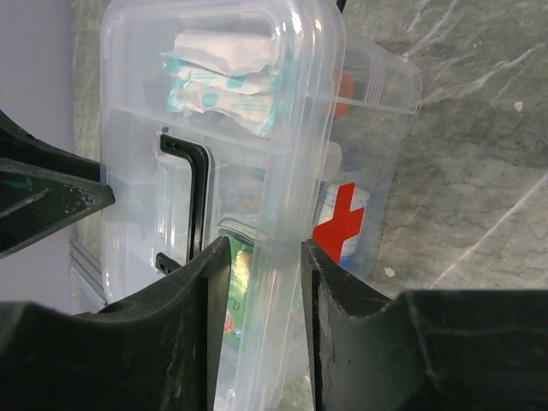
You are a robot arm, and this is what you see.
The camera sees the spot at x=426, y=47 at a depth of 8.3in.
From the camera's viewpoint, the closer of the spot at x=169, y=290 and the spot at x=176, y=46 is the spot at x=169, y=290.
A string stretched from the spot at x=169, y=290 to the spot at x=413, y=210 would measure 7.4in.
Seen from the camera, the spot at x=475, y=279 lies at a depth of 8.2in.
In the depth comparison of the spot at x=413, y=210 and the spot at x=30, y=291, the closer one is the spot at x=413, y=210.
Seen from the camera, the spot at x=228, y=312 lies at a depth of 6.6in.
